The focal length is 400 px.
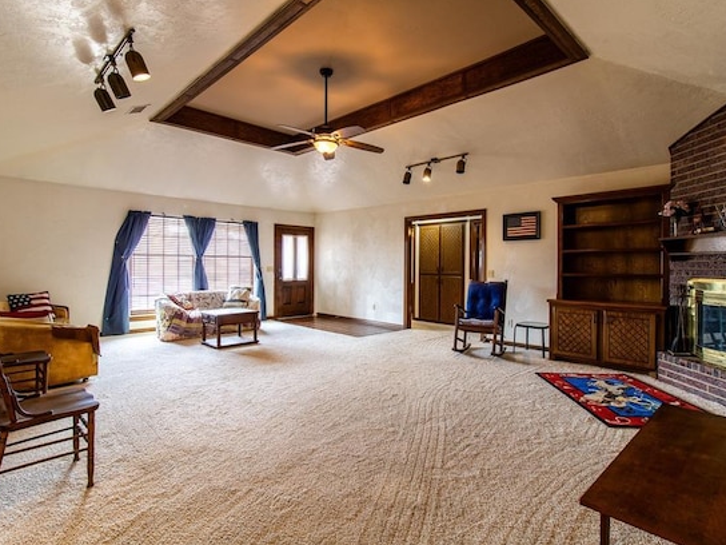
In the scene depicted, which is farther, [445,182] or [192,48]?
[445,182]

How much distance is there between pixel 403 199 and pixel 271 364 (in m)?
4.20

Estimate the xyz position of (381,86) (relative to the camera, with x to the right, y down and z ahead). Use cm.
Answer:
(21, -210, 458)

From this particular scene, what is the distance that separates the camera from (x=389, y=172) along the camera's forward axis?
6.90 metres

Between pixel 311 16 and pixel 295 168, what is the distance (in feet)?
13.8

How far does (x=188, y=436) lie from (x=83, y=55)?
2.71m

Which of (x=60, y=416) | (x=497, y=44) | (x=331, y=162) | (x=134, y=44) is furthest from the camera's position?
(x=331, y=162)

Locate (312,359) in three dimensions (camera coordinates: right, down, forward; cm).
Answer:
(-65, 113, 520)

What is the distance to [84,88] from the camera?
132 inches

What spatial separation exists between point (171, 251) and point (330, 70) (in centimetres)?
515

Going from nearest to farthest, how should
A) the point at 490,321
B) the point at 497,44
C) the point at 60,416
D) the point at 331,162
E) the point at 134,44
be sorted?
the point at 60,416
the point at 134,44
the point at 497,44
the point at 490,321
the point at 331,162

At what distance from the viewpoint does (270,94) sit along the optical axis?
15.7 ft

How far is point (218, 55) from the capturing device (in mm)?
3224

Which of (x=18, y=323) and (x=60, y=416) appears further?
(x=18, y=323)

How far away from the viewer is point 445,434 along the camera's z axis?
2.98m

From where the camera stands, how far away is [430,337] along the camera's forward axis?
269 inches

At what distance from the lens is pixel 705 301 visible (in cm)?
414

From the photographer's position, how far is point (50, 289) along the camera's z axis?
6297 millimetres

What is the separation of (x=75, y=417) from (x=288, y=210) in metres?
7.18

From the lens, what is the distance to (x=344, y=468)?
8.15 feet

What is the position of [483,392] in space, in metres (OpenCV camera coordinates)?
(1.20, 1.19, 3.97)

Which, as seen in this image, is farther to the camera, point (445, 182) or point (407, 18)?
point (445, 182)

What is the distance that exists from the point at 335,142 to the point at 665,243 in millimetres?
3750
